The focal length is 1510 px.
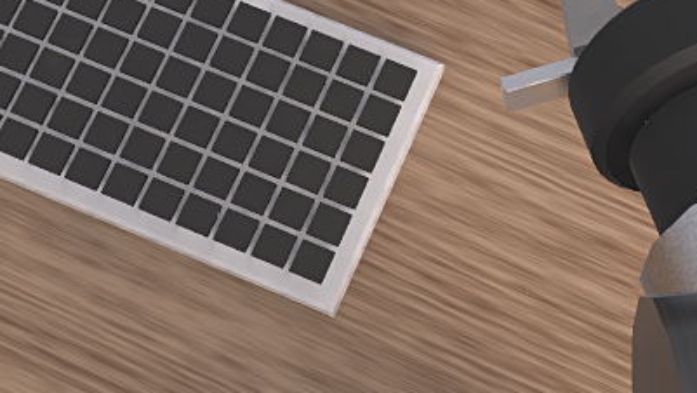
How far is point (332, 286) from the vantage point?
68.8cm

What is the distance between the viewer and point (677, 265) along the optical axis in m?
0.389

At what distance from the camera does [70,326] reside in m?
0.705

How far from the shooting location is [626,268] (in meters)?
0.695

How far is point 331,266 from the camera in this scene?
2.265 ft

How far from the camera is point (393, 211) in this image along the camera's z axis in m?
0.710
